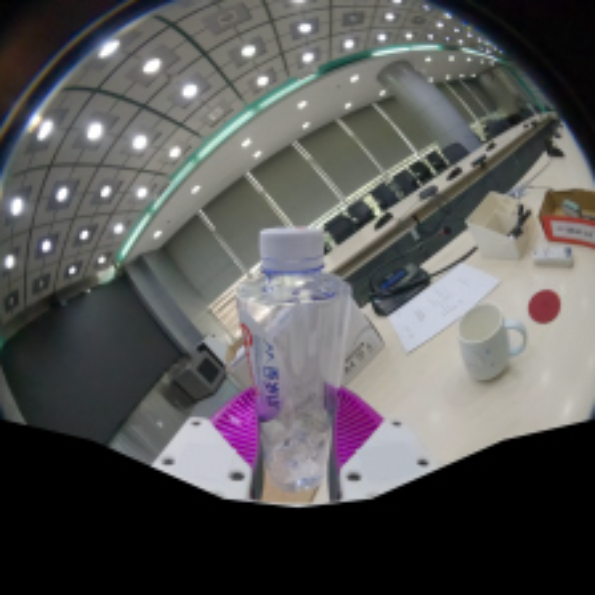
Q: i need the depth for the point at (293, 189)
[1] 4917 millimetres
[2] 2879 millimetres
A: 1
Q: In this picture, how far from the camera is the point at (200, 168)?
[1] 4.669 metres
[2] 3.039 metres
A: 2
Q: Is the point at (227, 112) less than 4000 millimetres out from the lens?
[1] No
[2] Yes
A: 2
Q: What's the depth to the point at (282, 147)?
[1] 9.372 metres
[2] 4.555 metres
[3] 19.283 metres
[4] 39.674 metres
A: 2
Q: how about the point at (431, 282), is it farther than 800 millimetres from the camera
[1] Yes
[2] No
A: 2
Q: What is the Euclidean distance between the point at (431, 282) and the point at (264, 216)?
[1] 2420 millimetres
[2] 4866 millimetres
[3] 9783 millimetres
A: 2
